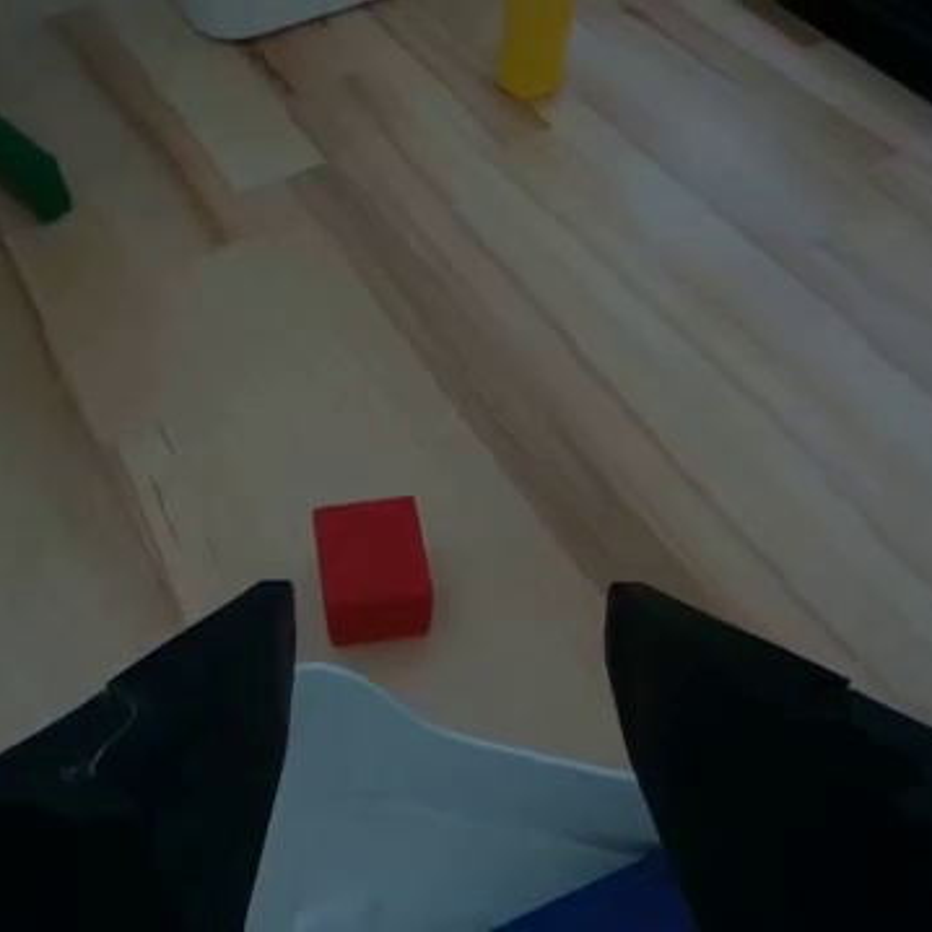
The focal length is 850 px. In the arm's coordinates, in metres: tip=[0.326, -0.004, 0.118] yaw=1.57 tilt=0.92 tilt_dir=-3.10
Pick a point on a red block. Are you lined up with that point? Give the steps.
Red block: at (372, 551)
Where the gripper would land if it went straight down: (449, 751)
Offset right in the image ~ -0.018 m
Offset up in the image ~ 0.060 m
Image right, in the arm's axes = (cos(yaw), sin(yaw)) = (cos(1.57), sin(1.57)) = (0.001, 1.000)
Image up, in the arm's axes = (-sin(yaw), cos(yaw)) = (-1.000, 0.001)
Move = offset right * image right + offset up * image up = -0.018 * (0.001, 1.000) + 0.060 * (-1.000, 0.001) = (-0.060, -0.018) m
New position = tip + move = (0.326, -0.004) + (-0.060, -0.018) = (0.266, -0.022) m
Distance to move = sqrt((-0.060)**2 + (-0.018)**2) = 0.063 m
Lined up (within 0.02 m)? 0.063 >= 0.02, so no
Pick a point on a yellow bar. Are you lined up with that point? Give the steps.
Yellow bar: at (520, 71)
Where the gripper would land if it went straight down: (449, 751)
Offset right in the image ~ 0.045 m
Offset up in the image ~ 0.303 m
Image right, in the arm's axes = (cos(yaw), sin(yaw)) = (cos(1.57), sin(1.57)) = (0.001, 1.000)
Image up, in the arm's axes = (-sin(yaw), cos(yaw)) = (-1.000, 0.001)
Move = offset right * image right + offset up * image up = 0.045 * (0.001, 1.000) + 0.303 * (-1.000, 0.001) = (-0.303, 0.045) m
New position = tip + move = (0.326, -0.004) + (-0.303, 0.045) = (0.023, 0.041) m
Distance to move = sqrt((-0.303)**2 + 0.045**2) = 0.306 m
Lined up (within 0.02 m)? 0.306 >= 0.02, so no
